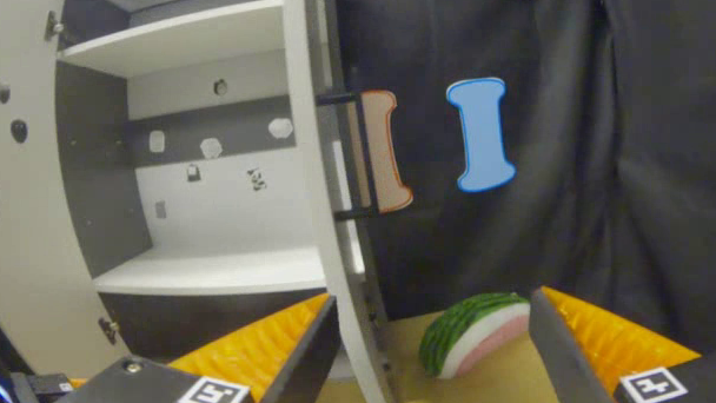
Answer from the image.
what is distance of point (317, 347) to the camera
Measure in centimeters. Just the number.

12.9

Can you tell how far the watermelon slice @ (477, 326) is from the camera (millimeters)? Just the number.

729

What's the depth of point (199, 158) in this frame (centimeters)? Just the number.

76.0

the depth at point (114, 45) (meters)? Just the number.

0.483

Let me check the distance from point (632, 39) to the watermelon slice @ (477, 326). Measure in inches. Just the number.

37.0

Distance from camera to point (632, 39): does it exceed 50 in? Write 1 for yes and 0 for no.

0

